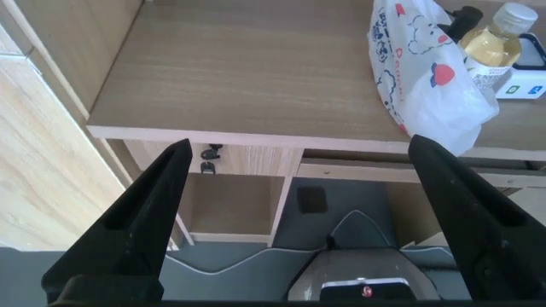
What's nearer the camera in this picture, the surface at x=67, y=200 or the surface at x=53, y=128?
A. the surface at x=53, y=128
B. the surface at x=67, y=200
A
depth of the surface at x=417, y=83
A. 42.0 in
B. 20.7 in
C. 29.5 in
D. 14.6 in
D
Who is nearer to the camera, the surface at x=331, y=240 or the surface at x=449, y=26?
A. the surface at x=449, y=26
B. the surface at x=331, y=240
A
